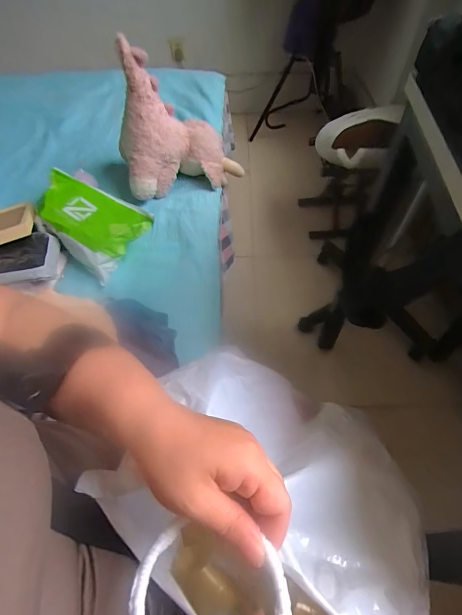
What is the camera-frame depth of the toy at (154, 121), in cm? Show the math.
Opposite edges: (117, 33), (224, 186)
Real span across the view ≈ 41.5 cm
Span in the image = sqrt((224 - 117)^2 + (186 - 33)^2) = 187 px
Focal length ≈ 330 px
Depth = focal length * real span / span in the image = 330 * 41.5 / 187 = 73.2 cm
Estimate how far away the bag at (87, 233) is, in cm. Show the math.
Opposite edges: (50, 170), (135, 239)
Real span across the view ≈ 22.6 cm
Span in the image = sqrt((135 - 50)^2 + (239 - 170)^2) = 109 px
Depth = focal length * real span / span in the image = 330 * 22.6 / 109 = 68.4 cm
